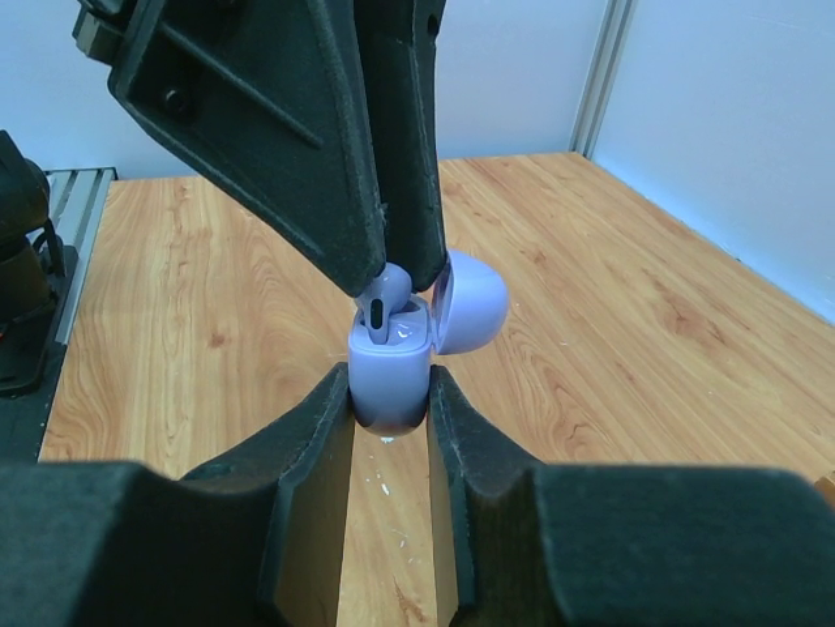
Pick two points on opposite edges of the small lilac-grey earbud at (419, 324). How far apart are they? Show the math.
Actual size ≈ 4.7 cm
Endpoints: (352, 403), (476, 259)
Size in pixels = √((476 - 352)² + (403 - 259)²) = 190 px
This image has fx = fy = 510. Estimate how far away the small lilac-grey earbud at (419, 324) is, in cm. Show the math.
Distance = focal length × actual size / size in pixels = 510 × 4.7 / 190 = 12.6 cm
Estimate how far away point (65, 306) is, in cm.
44.6
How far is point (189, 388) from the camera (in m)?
0.385
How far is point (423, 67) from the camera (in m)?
0.145
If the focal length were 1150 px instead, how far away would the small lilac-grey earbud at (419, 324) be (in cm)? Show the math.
Distance = focal length × actual size / size in pixels = 1150 × 4.7 / 190 = 28.4 cm
